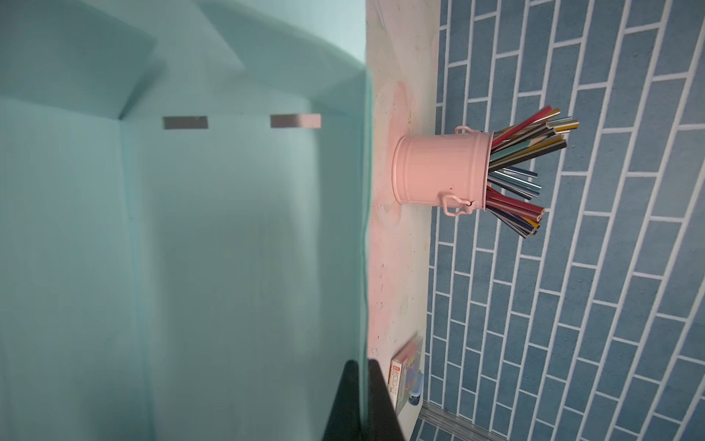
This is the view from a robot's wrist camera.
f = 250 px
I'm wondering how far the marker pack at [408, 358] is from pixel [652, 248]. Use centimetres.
roughly 44.2 cm
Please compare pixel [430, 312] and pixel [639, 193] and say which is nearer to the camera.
pixel [639, 193]
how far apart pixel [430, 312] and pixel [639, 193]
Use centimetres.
roughly 45.4 cm
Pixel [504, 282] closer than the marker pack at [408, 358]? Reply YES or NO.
NO
